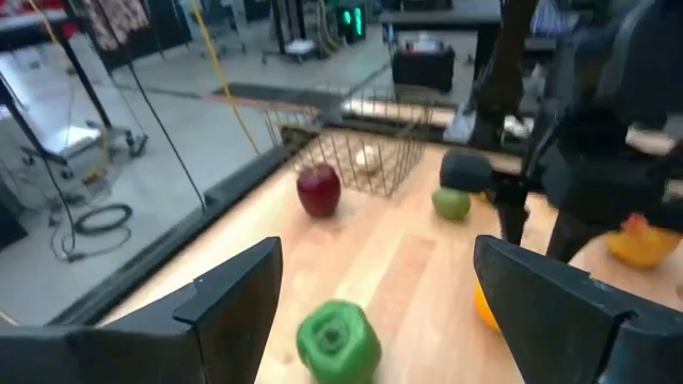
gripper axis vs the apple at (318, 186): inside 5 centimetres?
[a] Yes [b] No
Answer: b
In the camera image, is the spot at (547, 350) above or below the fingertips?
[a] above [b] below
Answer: b
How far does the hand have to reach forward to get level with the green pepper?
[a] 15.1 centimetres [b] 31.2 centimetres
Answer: a
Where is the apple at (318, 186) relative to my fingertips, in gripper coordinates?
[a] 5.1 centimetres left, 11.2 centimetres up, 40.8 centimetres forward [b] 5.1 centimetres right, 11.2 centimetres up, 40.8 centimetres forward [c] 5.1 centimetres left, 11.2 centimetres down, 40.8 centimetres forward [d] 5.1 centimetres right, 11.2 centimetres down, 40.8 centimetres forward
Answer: c
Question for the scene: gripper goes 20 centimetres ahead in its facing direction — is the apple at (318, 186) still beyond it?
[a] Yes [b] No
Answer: a
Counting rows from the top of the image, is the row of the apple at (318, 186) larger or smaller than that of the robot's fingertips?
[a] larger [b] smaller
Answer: b
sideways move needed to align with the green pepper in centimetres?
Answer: 1.7 centimetres left.
